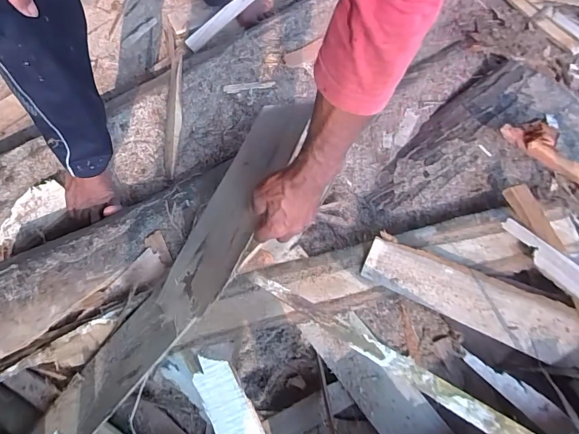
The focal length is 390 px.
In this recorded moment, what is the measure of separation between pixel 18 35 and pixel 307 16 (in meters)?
0.680

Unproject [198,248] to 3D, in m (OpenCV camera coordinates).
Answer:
(-0.139, 0.045, 0.574)

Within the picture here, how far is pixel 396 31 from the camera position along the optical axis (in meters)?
0.307

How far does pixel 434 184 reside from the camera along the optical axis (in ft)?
2.281

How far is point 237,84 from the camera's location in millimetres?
822

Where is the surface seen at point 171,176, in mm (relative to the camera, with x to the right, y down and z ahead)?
(-238, -82, 749)

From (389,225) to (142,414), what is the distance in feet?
1.572

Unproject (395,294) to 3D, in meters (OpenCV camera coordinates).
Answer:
(0.152, 0.111, 0.609)

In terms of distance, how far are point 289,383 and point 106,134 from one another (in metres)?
0.512

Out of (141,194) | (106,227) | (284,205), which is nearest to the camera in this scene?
(284,205)

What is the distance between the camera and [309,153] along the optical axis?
1.408 feet

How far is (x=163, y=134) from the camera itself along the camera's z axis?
2.548 ft

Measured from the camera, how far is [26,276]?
56.6 centimetres

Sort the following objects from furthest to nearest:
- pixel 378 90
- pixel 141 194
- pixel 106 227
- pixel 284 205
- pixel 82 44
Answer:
pixel 141 194 > pixel 106 227 > pixel 82 44 > pixel 284 205 > pixel 378 90

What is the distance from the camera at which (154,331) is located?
1.774 ft

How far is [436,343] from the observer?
627mm

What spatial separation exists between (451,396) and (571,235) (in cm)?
32.7

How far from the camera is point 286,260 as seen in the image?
627 mm

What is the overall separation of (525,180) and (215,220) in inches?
21.03

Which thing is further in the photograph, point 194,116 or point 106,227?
point 194,116

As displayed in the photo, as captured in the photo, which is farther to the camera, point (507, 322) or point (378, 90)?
point (507, 322)

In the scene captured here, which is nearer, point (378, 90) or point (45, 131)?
point (378, 90)

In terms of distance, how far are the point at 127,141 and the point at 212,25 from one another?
0.432 metres
